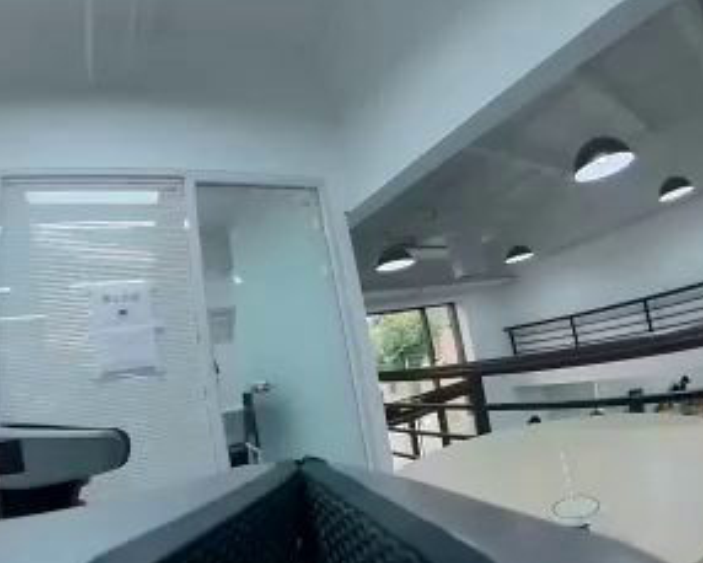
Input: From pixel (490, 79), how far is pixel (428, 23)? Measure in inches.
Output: The straight-line distance between pixel (490, 79) and pixel (428, 23) is 25.0 in.
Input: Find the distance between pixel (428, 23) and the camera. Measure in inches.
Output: Seen from the camera, pixel (428, 23) lies at a depth of 74.4 in.
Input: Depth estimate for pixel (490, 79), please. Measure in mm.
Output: The distance from the camera to pixel (490, 79) is 1612 mm.
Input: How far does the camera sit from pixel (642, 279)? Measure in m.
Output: The range from the camera to pixel (642, 279) is 5.856 m.
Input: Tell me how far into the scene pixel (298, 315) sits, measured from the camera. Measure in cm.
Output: Looking through the camera, pixel (298, 315) is about 247.5 cm away.
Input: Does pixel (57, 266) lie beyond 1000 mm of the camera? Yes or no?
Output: yes
